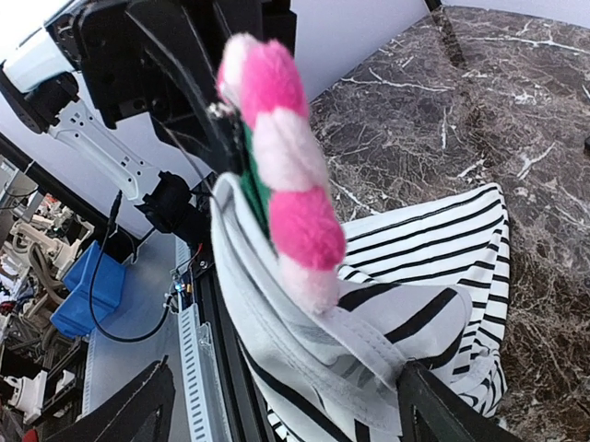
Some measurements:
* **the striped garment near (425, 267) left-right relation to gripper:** right
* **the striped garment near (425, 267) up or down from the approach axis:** down
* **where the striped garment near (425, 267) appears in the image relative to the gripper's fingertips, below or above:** above
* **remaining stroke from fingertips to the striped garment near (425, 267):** 0.182 m
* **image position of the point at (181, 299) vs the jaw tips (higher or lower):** higher
